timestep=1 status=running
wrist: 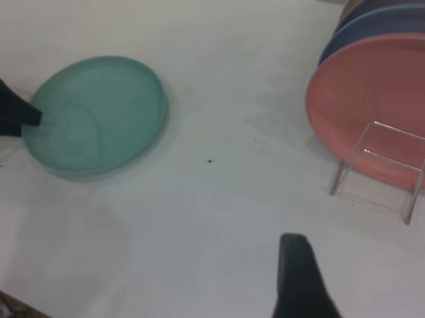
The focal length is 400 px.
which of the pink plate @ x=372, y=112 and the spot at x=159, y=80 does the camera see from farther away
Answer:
The more distant is the spot at x=159, y=80.
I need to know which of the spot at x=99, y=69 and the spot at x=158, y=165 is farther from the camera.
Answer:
Looks like the spot at x=99, y=69.
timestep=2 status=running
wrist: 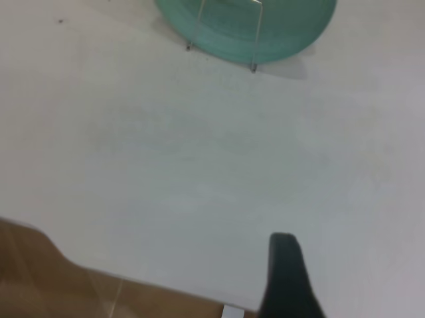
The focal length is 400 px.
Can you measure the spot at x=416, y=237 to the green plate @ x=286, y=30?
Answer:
Roughly 27.0cm in a straight line.
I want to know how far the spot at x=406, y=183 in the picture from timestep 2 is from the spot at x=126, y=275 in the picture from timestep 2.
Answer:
Best guess: 32.0cm.
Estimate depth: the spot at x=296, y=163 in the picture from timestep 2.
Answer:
Depth: 45.5cm.
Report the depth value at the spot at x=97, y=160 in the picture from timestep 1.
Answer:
Maybe 55.0cm.
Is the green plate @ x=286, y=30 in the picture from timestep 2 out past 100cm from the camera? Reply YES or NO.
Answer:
NO.
